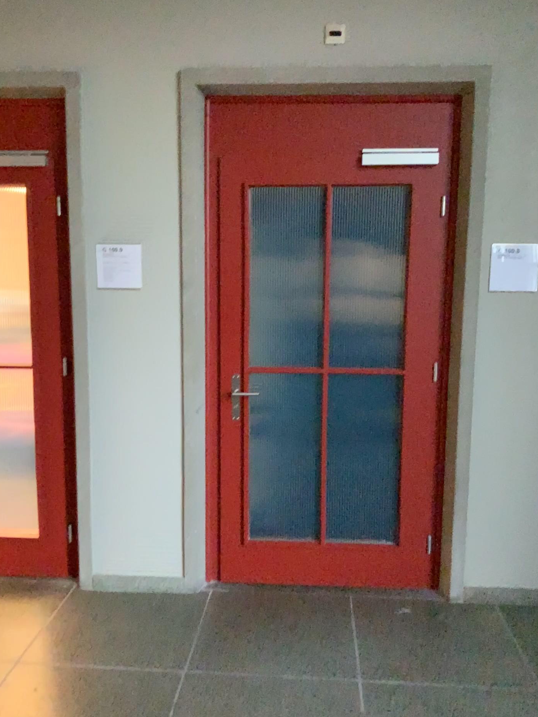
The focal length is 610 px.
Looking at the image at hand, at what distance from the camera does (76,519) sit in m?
3.10

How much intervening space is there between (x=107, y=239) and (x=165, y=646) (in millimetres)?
1826

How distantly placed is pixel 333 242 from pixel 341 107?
618mm

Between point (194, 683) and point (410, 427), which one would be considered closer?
point (194, 683)

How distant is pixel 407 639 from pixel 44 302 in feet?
7.51

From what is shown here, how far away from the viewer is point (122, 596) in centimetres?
302

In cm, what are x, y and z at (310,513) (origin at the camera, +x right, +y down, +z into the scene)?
(20, 77, 308)

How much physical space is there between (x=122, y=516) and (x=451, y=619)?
1628 mm

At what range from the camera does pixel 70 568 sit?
10.4 feet

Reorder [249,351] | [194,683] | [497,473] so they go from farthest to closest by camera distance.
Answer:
[249,351], [497,473], [194,683]

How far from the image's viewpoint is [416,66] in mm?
2686

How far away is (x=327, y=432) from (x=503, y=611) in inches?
45.9

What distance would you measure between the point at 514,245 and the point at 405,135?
0.71m

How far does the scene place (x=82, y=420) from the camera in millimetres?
3014

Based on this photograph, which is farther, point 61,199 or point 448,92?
point 61,199

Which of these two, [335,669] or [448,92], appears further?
[448,92]

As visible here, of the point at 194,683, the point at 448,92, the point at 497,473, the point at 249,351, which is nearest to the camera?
the point at 194,683

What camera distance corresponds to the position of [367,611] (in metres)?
2.90

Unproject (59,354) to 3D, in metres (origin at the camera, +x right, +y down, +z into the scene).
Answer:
(-1.04, -0.02, 3.05)

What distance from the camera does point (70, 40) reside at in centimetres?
277

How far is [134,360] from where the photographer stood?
295 cm

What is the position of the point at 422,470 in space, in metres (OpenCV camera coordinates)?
(0.74, 0.54, 2.99)

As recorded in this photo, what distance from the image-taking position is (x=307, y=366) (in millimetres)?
3005
